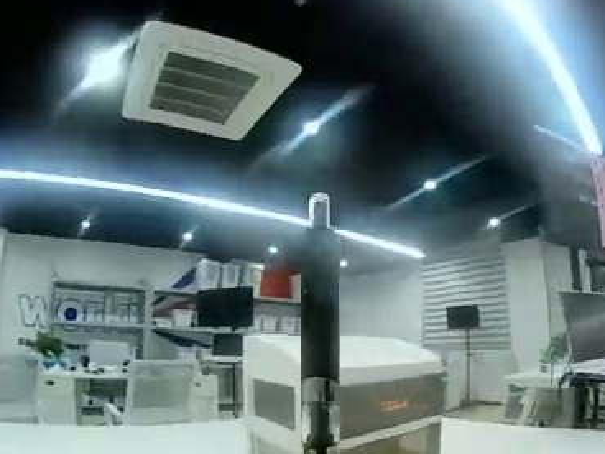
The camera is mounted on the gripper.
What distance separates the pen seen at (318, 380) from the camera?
I'd say 0.3 feet.
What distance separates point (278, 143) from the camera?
I'd say 10.5 feet.
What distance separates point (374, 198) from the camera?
I'd say 13.6 feet.
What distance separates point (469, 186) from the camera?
I'd say 12.2 feet.
